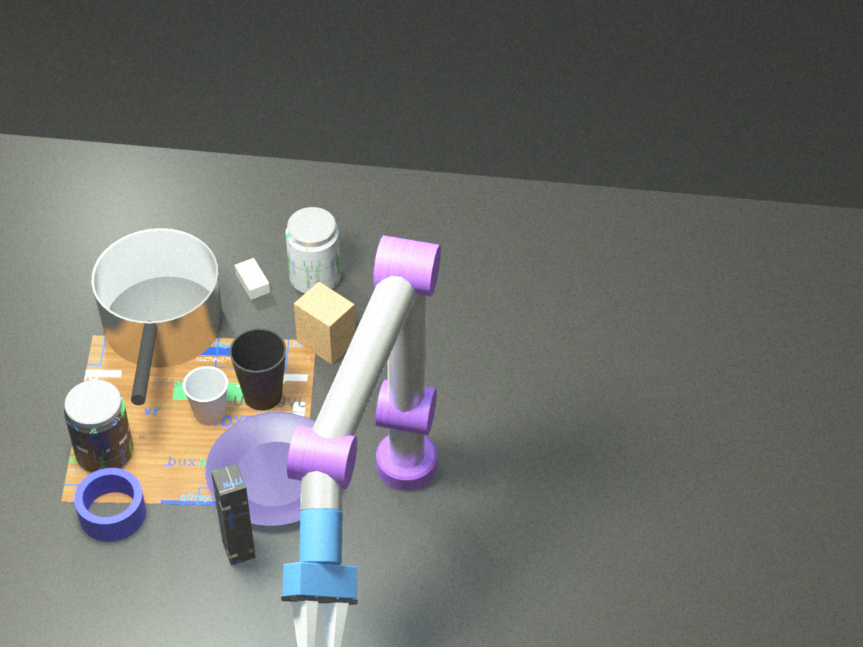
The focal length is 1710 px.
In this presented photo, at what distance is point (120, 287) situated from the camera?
2.828 meters

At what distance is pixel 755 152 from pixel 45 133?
1725mm

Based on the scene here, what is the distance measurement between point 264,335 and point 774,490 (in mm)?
819

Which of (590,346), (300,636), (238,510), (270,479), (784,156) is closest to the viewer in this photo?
(300,636)

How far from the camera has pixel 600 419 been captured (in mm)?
2685

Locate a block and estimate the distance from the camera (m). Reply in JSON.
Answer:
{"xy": [252, 278], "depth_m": 2.836}

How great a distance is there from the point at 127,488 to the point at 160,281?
42.9cm

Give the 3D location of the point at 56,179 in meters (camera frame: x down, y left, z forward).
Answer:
(-0.254, 0.661, 3.012)

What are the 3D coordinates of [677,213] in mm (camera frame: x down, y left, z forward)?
(-191, -428, 2971)

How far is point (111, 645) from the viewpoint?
2.424 meters

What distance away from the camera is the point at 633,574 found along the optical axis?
250.5 centimetres

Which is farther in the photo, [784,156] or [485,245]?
[784,156]

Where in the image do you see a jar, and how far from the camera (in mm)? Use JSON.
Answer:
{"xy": [98, 425], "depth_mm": 2518}

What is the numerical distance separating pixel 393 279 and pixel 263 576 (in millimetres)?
530

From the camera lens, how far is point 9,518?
2558 millimetres

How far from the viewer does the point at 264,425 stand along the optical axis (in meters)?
2.654

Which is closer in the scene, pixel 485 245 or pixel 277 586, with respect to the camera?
pixel 277 586

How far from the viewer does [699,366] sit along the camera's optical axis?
275.4 centimetres

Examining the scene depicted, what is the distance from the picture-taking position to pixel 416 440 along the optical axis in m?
2.534
